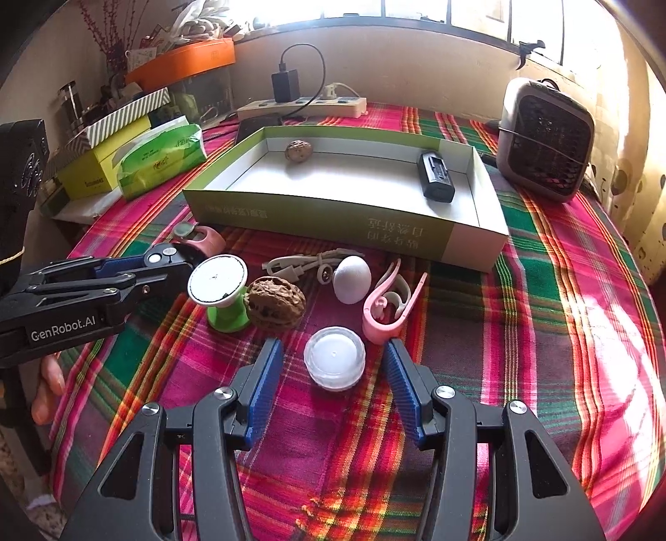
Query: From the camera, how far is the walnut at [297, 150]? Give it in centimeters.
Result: It's about 23.7 centimeters away.
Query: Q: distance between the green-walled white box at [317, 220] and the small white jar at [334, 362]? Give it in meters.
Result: Around 0.095 meters, point to point.
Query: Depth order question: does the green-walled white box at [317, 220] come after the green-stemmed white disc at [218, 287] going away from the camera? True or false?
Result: true
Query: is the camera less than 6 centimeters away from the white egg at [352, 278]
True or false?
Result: false
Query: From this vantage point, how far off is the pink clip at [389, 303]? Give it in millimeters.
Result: Close to 134 millimeters.
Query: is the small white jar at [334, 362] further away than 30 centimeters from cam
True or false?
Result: false
